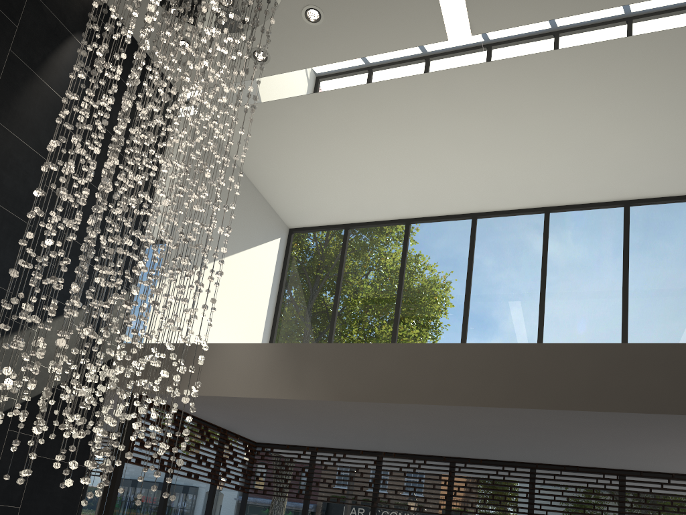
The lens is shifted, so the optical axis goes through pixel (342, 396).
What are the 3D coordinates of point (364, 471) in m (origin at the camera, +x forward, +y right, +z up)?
(6.90, 0.25, -0.90)

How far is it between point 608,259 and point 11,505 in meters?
6.41

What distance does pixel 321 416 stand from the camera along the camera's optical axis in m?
5.33

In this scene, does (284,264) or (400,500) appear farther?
(284,264)

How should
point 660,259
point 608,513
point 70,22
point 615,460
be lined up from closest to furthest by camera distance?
1. point 70,22
2. point 615,460
3. point 608,513
4. point 660,259

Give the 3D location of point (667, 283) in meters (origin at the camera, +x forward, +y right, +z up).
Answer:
(6.27, 3.52, 1.22)

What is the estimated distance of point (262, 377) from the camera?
5.00 metres

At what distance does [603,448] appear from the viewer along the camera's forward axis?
5030mm

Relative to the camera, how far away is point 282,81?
563 cm

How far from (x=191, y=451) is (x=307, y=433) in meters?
1.25

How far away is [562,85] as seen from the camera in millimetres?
5220

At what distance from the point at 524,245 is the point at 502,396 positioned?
11.4 feet

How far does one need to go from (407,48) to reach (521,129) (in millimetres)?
1487

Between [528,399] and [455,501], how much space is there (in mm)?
2473

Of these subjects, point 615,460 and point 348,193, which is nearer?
point 615,460

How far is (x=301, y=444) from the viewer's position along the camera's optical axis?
23.5 feet

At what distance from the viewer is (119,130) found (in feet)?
11.2

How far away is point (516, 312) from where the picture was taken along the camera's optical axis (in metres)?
6.78

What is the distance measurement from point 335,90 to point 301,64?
42 cm

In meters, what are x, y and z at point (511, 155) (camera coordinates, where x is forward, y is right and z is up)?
(6.20, 1.81, 2.58)

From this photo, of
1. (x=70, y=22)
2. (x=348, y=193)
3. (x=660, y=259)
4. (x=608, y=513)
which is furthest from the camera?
(x=348, y=193)

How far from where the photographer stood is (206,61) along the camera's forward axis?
4.59 metres
